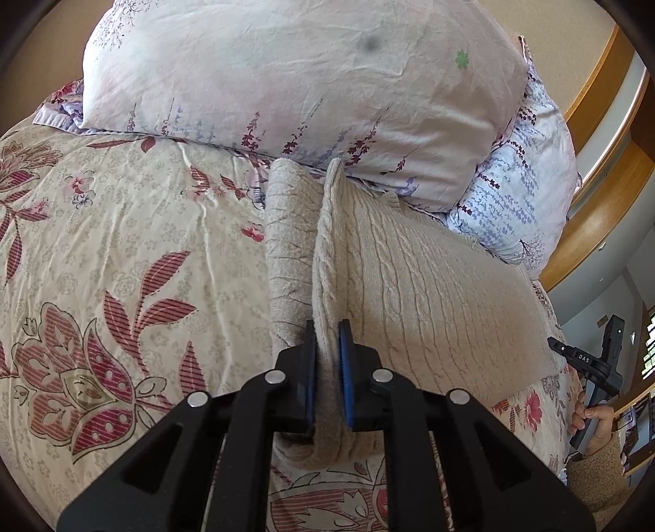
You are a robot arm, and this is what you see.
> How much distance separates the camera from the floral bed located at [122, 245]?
Roughly 107 mm from the viewpoint.
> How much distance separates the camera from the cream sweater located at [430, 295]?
Roughly 169 mm from the viewpoint.
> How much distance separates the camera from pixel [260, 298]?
Roughly 133 mm from the viewpoint.
